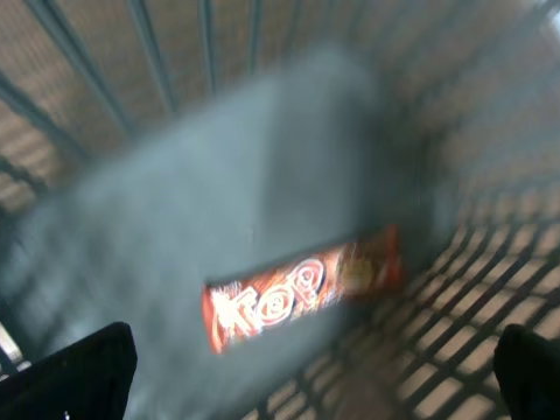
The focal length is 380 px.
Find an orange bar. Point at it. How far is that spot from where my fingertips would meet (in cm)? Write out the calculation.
Where the fingertips would meet: at (307, 344), depth ~ 9.5 cm
Orange bar: at (303, 289), depth ~ 31.5 cm
Ahead = object depth - fingertip depth = 31.5 - 9.5 = 22.0 cm
Right of the fingertips ~ -0.6 cm
Down from the fingertips ~ 3.2 cm
Straight-line distance = sqrt(ahead**2 + right**2 + down**2) = sqrt(22.0**2 + (-0.6)**2 + 3.2**2) = 22.2 cm
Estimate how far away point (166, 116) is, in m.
0.297
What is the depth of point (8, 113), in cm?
19.0
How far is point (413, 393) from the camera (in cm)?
22.4
